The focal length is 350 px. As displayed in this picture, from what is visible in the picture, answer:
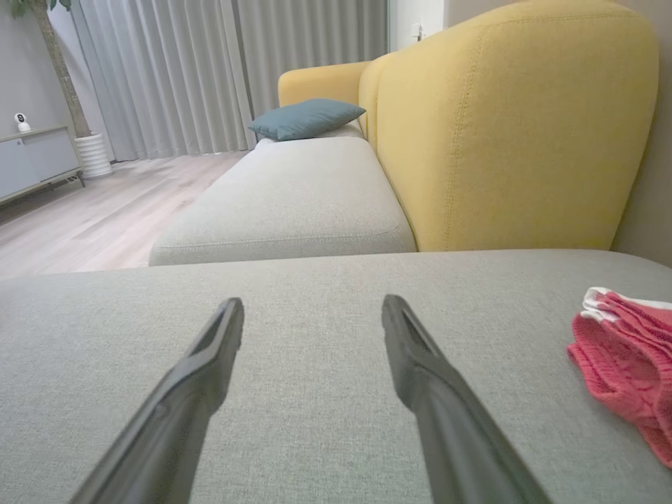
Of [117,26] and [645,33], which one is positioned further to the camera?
[117,26]

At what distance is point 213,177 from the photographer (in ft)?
8.936

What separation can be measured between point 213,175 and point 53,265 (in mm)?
1570

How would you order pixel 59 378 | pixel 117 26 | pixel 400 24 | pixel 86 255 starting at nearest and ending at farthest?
pixel 59 378
pixel 86 255
pixel 400 24
pixel 117 26

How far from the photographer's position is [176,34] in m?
3.339

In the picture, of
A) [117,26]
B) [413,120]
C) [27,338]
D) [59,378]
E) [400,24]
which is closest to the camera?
[59,378]

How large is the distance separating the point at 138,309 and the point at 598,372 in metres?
0.448

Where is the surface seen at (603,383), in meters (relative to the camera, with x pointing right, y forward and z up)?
(0.191, 0.249, -0.094)

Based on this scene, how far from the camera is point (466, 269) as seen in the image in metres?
0.441

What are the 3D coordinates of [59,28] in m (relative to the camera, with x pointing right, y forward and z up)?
(-2.561, 3.055, 2.093)

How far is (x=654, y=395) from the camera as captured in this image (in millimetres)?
225

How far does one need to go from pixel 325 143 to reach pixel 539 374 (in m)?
1.338

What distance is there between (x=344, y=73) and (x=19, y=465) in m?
2.926

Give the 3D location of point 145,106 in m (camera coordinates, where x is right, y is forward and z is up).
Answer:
(-2.033, 3.614, 1.560)

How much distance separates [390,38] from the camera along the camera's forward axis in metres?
3.150

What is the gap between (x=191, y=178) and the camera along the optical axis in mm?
2735

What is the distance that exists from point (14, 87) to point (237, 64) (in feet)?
6.208

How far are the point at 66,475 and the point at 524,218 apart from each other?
65.4 centimetres

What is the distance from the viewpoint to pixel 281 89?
9.204 feet

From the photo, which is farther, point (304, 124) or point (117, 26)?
point (117, 26)

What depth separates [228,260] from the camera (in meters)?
0.681

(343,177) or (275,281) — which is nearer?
(275,281)

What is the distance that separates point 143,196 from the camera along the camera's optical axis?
2.394 metres
